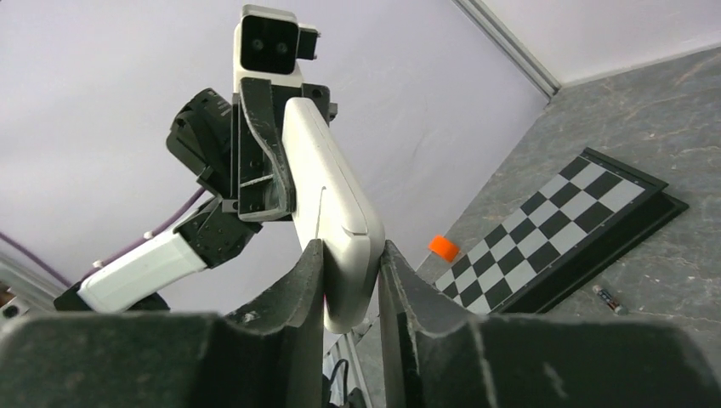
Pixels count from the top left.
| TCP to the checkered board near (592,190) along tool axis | 0.213 m |
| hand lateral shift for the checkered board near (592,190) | Right by 0.286 m |
